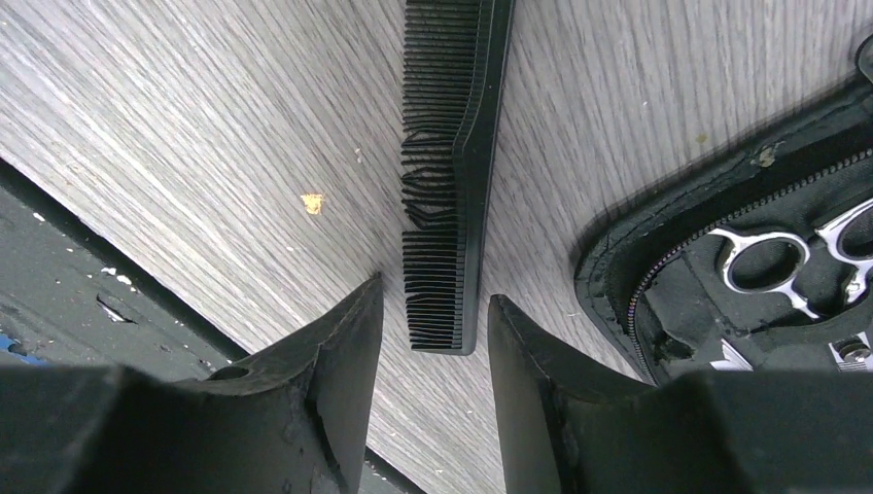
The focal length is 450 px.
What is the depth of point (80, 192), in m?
0.123
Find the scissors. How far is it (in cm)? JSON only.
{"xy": [832, 232], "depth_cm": 12.6}
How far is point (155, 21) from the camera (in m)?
0.097
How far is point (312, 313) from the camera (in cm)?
15.8
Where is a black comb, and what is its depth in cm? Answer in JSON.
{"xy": [456, 28], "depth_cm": 10.0}
